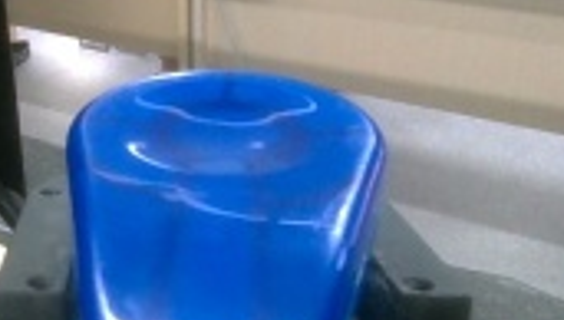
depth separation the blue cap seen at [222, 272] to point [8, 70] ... 131cm
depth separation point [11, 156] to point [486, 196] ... 42cm
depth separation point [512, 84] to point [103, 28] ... 33cm
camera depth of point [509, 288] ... 159cm
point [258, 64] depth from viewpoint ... 171cm
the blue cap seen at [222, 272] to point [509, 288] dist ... 160cm
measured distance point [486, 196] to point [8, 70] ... 119cm
